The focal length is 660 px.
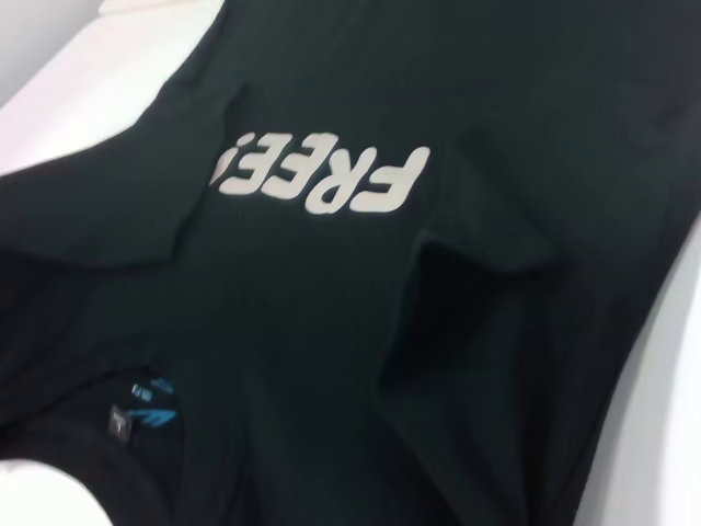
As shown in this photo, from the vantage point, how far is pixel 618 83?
1.114ft

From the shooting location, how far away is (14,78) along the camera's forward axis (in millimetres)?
847

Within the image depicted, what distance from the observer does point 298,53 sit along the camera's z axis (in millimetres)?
528

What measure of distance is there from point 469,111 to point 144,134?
0.294 meters

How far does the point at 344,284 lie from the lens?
33.5 centimetres

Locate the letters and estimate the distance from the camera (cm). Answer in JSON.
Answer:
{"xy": [341, 178], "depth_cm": 39.4}

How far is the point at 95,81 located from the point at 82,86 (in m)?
0.021

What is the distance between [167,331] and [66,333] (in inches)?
3.45

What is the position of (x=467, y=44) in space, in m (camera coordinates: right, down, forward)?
(0.070, -0.140, 0.424)

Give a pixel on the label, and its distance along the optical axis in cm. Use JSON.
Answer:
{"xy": [141, 411], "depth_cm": 34.2}

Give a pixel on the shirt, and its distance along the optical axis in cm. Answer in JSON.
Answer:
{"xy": [363, 329], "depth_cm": 31.0}

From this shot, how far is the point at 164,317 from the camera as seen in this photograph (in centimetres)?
38.8

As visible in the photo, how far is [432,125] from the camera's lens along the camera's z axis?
15.26 inches

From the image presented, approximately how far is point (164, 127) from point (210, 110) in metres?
0.044

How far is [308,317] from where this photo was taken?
13.06 inches

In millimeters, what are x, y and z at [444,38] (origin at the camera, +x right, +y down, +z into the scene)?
(57, -150, 441)

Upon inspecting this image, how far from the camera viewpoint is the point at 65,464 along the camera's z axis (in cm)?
34.7

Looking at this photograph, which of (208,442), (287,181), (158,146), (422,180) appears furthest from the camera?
(158,146)

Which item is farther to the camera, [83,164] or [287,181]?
[83,164]

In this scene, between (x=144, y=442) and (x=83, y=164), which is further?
(x=83, y=164)
